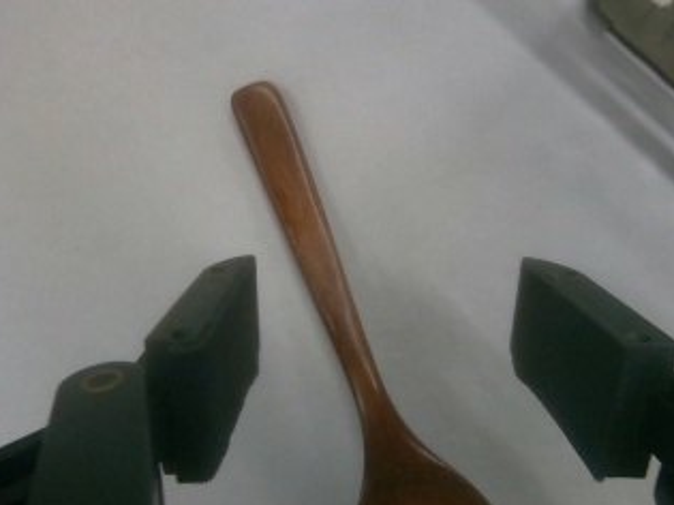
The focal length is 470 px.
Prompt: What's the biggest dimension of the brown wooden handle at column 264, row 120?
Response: 104 mm

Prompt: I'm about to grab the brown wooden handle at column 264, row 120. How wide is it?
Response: 12 mm

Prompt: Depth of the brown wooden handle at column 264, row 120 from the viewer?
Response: 142 mm

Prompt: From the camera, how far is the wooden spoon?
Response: 129 mm

